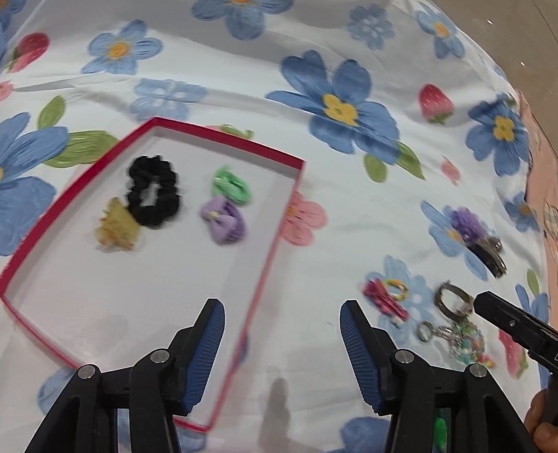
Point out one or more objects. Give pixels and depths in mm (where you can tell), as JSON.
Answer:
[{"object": "red-rimmed tray", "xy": [275, 229], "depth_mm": 268}, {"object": "purple bow tie", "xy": [226, 220]}, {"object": "flowered bedsheet", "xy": [380, 43], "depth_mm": 443}, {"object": "black scrunchie", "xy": [153, 193], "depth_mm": 246}, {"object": "green hair tie", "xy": [230, 184]}]

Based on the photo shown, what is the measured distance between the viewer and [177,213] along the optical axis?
0.249m

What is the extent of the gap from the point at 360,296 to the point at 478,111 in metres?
0.671

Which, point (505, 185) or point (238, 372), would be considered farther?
point (505, 185)

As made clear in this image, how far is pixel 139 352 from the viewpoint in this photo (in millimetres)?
160

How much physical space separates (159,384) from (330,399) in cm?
16.0

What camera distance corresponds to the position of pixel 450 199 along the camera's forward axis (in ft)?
1.528

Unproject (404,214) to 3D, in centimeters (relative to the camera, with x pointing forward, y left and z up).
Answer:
(35.4, -18.3, 1.9)

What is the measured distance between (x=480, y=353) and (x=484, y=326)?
0.184 ft

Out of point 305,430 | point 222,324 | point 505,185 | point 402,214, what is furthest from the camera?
point 505,185

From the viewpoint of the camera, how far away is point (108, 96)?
0.302 metres

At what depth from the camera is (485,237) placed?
1.242ft

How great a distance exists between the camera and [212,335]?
9.5 cm

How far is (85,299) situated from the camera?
17.0 cm

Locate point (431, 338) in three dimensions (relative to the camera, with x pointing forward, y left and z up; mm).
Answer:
(241, -172, -124)

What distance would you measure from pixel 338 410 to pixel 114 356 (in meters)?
0.175

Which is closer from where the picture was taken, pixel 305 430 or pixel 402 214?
pixel 305 430

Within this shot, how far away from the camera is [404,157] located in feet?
1.532
